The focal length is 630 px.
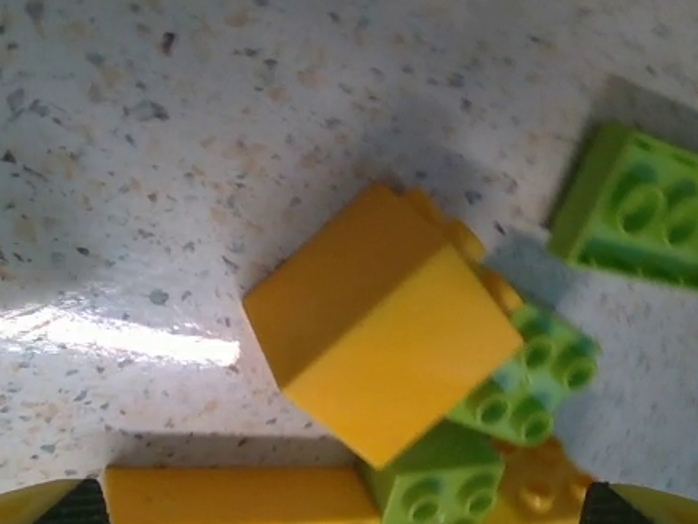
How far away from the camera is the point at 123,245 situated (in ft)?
0.381

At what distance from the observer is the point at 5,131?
0.330 feet

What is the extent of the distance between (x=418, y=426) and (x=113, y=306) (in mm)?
64

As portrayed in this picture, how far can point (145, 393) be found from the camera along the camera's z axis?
0.132m

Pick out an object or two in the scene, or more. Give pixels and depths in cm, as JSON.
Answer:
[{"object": "orange cube", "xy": [375, 320], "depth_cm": 10.6}, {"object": "green square", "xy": [439, 491], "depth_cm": 15.2}]

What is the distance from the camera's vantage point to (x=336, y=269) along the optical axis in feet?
0.386

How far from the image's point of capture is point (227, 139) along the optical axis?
115 millimetres

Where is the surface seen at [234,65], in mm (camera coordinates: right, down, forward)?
(-20, -34, 109)

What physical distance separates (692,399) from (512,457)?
3.24 inches

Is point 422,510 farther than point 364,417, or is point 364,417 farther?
point 422,510

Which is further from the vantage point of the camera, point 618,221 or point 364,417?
point 618,221

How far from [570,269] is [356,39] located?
84 mm

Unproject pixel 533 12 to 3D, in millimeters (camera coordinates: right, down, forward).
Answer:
(36, -49, 126)

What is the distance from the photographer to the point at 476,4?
4.76 inches

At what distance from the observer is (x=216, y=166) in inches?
4.57

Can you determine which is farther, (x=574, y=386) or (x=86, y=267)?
(x=574, y=386)

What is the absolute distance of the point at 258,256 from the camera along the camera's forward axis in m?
0.128
